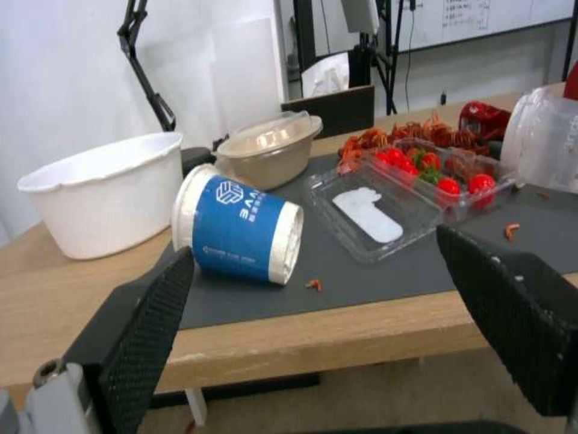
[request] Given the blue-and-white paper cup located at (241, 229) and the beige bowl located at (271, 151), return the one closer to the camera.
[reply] blue-and-white paper cup
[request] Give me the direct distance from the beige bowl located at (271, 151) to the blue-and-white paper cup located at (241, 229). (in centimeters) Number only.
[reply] 18.8
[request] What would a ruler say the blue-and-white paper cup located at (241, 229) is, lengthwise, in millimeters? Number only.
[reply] 130
